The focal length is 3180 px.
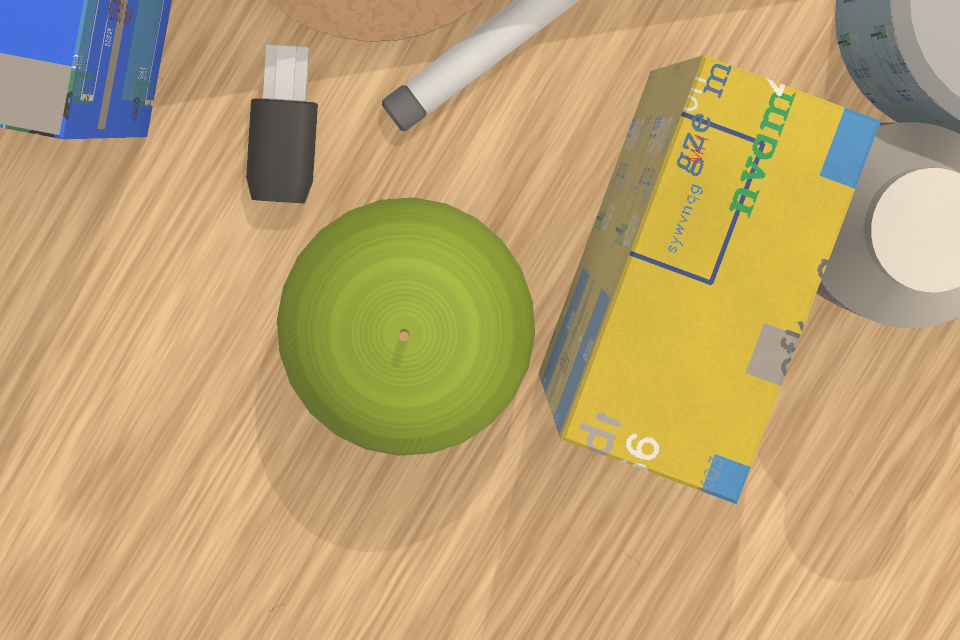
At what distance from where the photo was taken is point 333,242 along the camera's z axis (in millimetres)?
836

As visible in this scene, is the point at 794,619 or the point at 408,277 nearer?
the point at 408,277

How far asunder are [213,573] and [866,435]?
0.19 metres

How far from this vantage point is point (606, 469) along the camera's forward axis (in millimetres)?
889

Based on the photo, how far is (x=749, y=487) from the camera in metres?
0.89

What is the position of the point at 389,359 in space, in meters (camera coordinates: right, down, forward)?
(-0.023, 0.010, 0.823)

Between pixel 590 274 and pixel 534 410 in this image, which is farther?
pixel 534 410

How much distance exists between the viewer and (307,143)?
87.1 cm

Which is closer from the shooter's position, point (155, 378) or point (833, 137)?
point (833, 137)

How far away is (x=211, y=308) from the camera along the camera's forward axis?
0.89 meters

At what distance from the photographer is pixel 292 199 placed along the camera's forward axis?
87.1cm

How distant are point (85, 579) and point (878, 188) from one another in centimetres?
25.7

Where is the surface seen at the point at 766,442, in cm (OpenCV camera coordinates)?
(8.0, 3.4, 88.9)

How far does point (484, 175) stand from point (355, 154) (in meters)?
0.04

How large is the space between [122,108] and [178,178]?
81 mm

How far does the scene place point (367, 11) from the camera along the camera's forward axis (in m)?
0.88

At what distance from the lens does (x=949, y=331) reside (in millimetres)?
887
